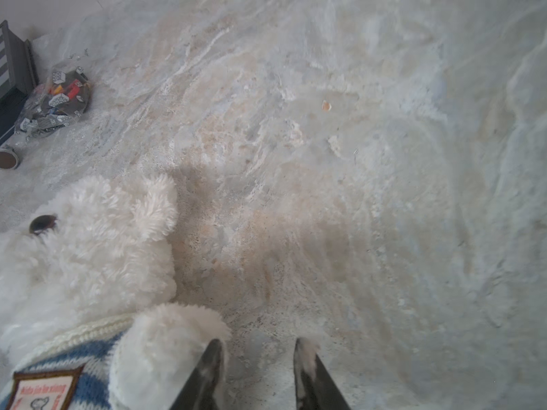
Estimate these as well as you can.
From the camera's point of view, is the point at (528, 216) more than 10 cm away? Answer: yes
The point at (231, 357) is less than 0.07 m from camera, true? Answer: no
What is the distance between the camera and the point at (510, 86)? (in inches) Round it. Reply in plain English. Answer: Relative to the camera, the point at (510, 86) sits at a depth of 8 in.
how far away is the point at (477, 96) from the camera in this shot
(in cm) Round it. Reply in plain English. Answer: The camera sees the point at (477, 96) at a depth of 20 cm.
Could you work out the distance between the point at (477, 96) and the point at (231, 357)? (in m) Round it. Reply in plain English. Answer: From the point at (477, 96) to the point at (231, 357) it is 0.26 m.
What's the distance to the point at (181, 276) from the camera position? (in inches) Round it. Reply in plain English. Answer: The estimated depth of the point at (181, 276) from the camera is 8 in.
